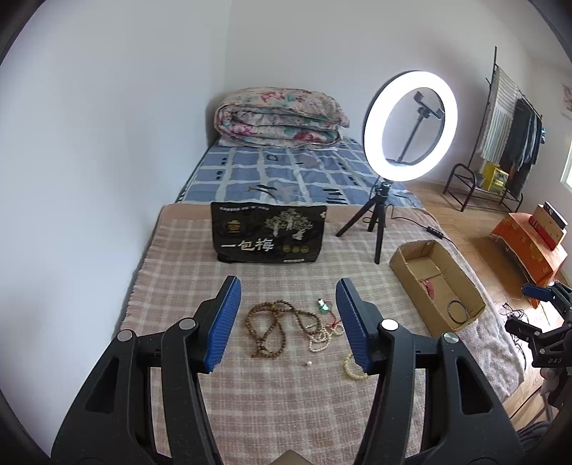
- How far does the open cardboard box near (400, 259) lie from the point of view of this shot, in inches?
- 18.5 inches.
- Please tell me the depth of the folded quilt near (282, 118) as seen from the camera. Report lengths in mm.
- 1085 millimetres.
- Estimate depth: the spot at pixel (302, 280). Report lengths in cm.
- 46.7 centimetres.
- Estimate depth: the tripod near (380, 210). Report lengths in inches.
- 19.7 inches.
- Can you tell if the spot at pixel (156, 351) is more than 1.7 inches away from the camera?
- Yes.
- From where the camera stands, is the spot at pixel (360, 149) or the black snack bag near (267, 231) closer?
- The black snack bag near (267, 231).
